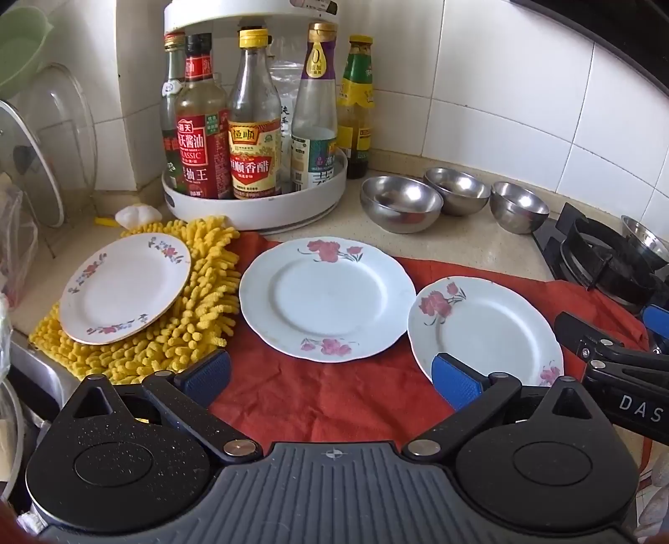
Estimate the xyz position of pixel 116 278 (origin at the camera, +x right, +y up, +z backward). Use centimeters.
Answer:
(-25.5, 0.6, -30.1)

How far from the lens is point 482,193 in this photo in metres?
0.470

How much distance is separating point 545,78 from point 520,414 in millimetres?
652

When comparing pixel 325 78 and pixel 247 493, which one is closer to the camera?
pixel 247 493

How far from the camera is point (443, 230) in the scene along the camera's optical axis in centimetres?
45.0

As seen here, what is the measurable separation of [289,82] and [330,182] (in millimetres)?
167

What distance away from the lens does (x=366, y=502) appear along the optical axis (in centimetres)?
4.4

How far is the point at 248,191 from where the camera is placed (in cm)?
36.5

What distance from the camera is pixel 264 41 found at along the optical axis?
0.257 meters

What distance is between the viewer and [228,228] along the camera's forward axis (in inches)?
14.00

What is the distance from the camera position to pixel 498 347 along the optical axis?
0.914 ft

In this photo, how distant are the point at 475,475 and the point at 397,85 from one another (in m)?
0.614

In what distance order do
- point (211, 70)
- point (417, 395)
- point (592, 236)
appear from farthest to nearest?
point (592, 236), point (211, 70), point (417, 395)

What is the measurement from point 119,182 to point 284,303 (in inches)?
14.69

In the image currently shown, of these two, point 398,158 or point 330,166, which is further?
point 398,158

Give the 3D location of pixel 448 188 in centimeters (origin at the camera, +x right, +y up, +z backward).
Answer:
(19.8, 16.4, -49.7)

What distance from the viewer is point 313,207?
0.411 metres

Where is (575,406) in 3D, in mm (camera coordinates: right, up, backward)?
(74, -38, -69)

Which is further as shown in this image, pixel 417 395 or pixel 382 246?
pixel 382 246

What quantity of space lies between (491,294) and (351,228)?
210 millimetres

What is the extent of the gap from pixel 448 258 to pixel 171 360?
13.72 inches

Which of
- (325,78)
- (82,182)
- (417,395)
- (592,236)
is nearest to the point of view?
(417,395)

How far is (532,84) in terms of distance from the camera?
42.2cm
